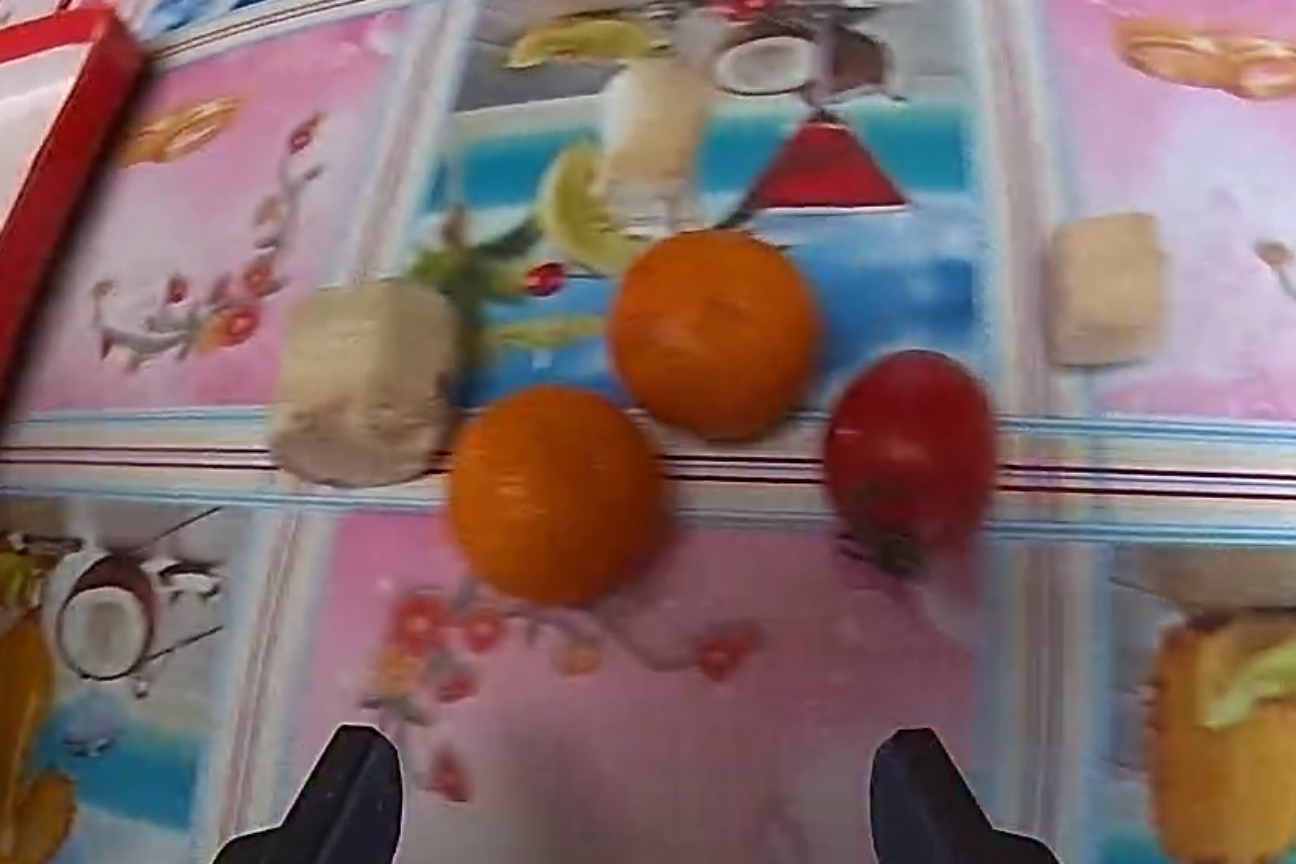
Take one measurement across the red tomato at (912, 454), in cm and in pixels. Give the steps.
Actual size ≈ 2.7 cm
Endpoints: (820, 458), (995, 451)
Size in the image = √((995 − 820)² + (458 − 451)²) = 175 px
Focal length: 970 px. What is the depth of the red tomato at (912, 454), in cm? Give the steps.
Distance = focal length × actual size / size in the image = 970 × 2.7 / 175 = 15.0 cm
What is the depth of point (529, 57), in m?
0.225
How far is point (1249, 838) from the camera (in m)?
0.126
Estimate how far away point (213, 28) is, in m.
0.272
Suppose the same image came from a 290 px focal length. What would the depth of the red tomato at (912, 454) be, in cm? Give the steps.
Distance = focal length × actual size / size in the image = 290 × 2.7 / 175 = 4.5 cm
